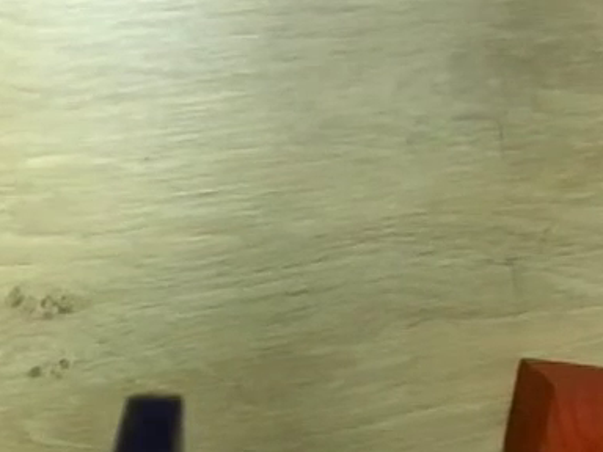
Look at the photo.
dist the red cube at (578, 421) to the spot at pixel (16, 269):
229 millimeters
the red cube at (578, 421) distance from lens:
458 millimeters
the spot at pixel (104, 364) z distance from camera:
451 millimeters
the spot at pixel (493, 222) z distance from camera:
471 millimeters
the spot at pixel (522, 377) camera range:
477 millimeters
